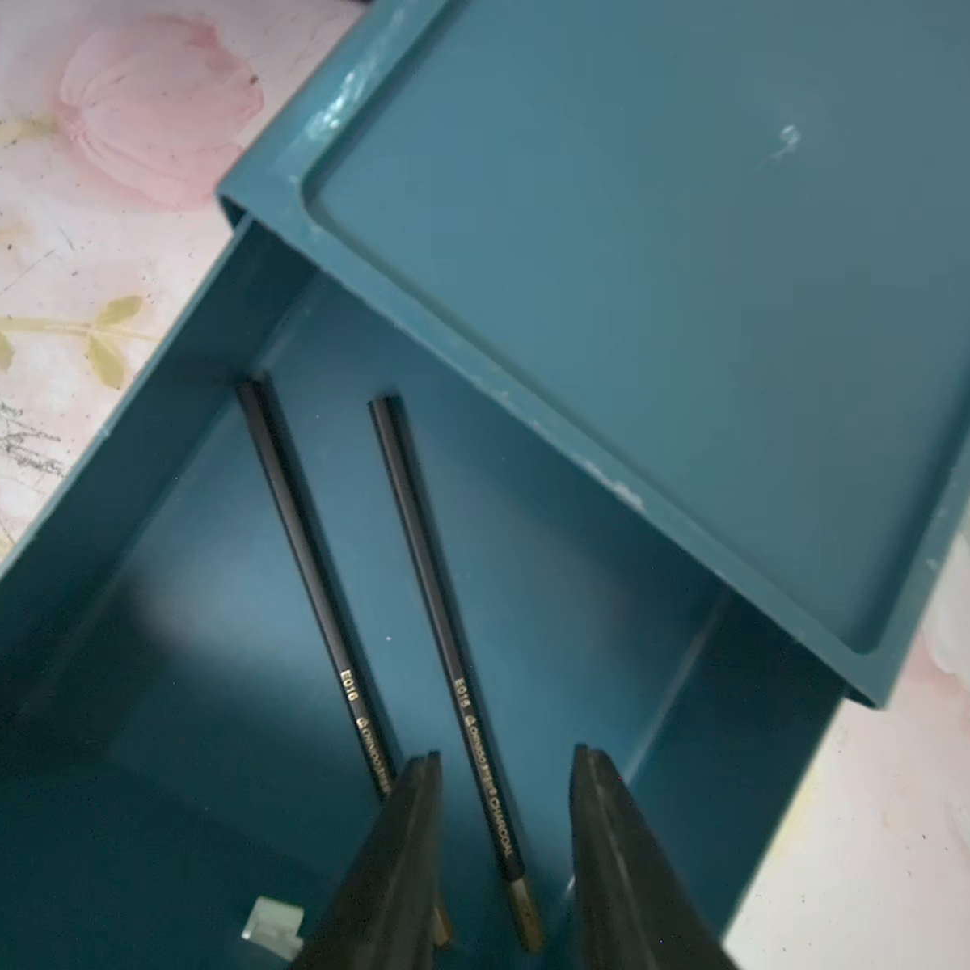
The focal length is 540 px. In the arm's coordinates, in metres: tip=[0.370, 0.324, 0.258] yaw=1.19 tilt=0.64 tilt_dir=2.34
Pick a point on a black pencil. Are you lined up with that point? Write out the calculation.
Black pencil: at (387, 409)
Going straight down, the gripper lands at: (426, 672)
Gap right in the picture: about -0.015 m
Gap up in the picture: about 0.078 m
Picture right, in the arm's axes = (cos(yaw), sin(yaw)) = (cos(1.19), sin(1.19)) = (0.372, 0.928)
Picture up, in the arm's axes = (-sin(yaw), cos(yaw)) = (-0.928, 0.372)
Move = gap right * picture right + gap up * picture up = -0.015 * (0.372, 0.928) + 0.078 * (-0.928, 0.372) = (-0.078, 0.015) m
New position = tip + move = (0.370, 0.324) + (-0.078, 0.015) = (0.292, 0.339) m
Length of the move = sqrt((-0.078)^2 + 0.015^2) = 0.079 m
Lined up (within 0.02 m)? 0.079 >= 0.02, so no
